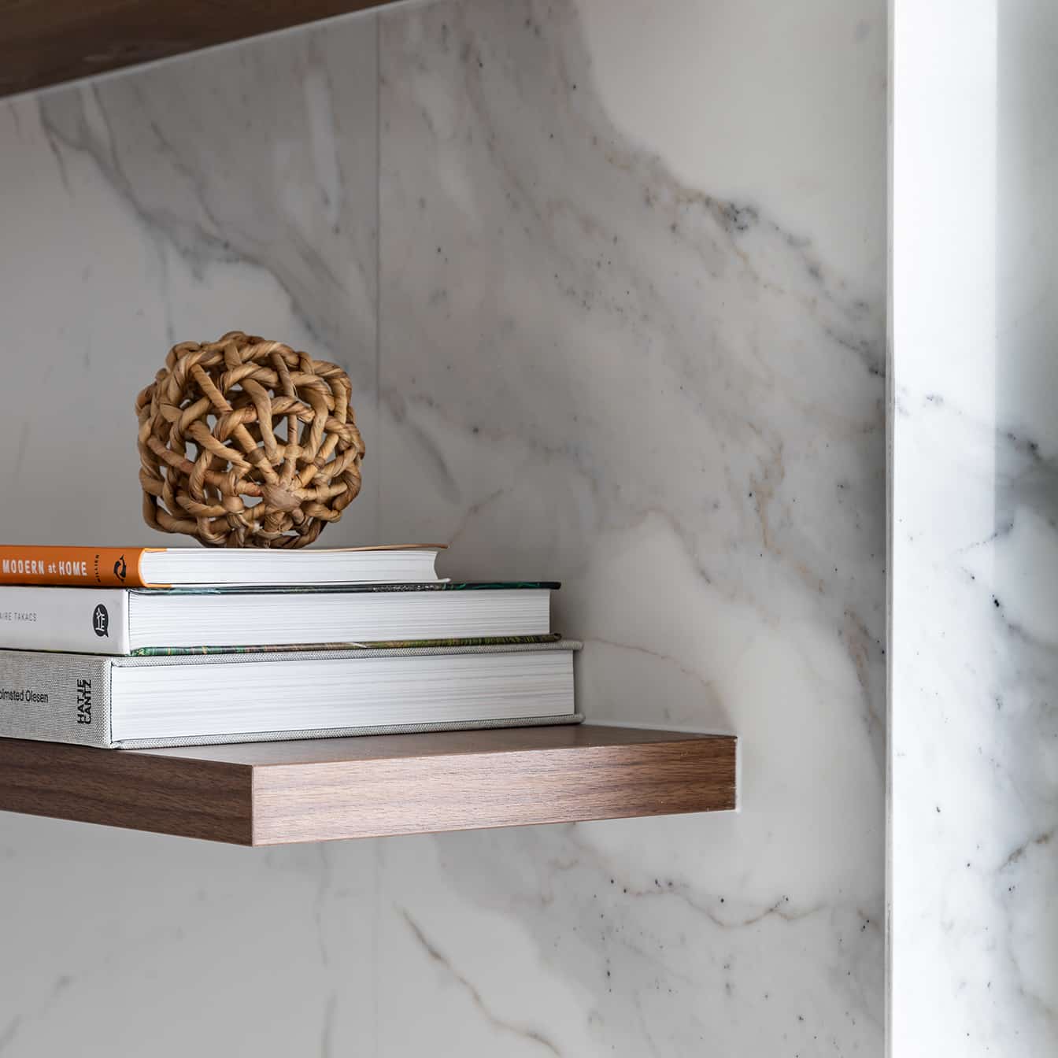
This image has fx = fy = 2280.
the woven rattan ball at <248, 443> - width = 111mm.
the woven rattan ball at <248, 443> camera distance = 1122mm.
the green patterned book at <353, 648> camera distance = 1111mm.
